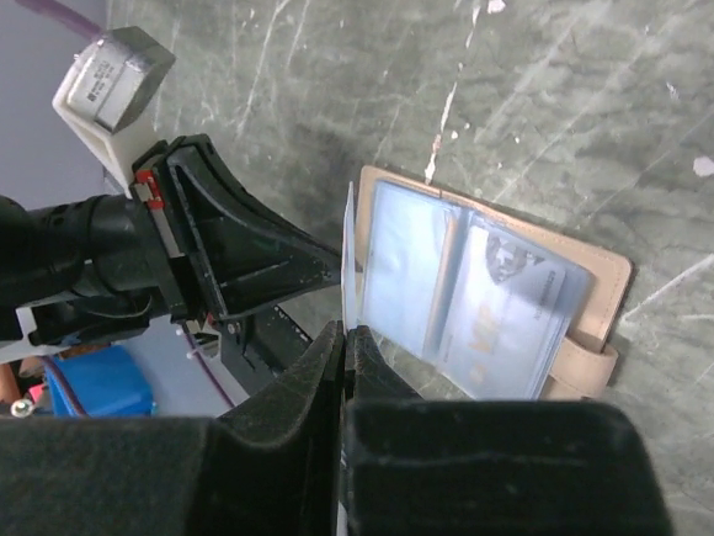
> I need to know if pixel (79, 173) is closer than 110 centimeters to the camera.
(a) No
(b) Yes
b
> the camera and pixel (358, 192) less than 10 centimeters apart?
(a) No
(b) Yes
a
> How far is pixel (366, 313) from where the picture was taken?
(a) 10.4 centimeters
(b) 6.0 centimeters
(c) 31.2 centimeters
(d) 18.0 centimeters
c
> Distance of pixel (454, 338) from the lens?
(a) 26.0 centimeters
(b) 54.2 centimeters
a
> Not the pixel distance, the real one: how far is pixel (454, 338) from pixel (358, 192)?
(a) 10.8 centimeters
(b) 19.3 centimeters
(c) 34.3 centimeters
a
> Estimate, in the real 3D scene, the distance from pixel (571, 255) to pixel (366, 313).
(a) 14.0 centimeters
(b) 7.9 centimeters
a
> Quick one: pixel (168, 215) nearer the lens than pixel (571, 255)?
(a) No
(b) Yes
a
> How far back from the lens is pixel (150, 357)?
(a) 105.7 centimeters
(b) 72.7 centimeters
b
